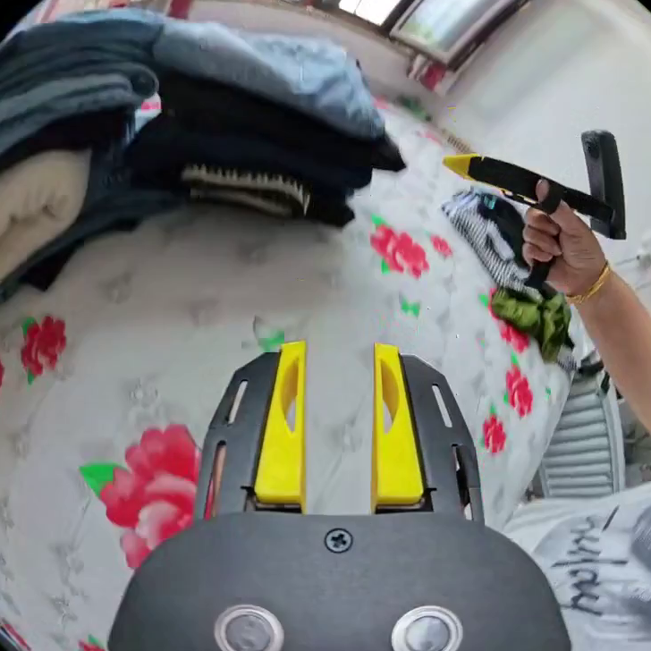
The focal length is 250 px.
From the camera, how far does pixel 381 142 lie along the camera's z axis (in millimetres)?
286

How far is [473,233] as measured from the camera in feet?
2.123

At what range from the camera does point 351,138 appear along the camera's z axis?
0.906 feet

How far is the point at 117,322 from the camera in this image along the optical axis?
0.229m

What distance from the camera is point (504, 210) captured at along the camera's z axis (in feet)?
2.358

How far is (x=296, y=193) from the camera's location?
0.323 m

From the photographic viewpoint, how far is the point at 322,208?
15.45 inches

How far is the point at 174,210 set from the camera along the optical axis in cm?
31.5
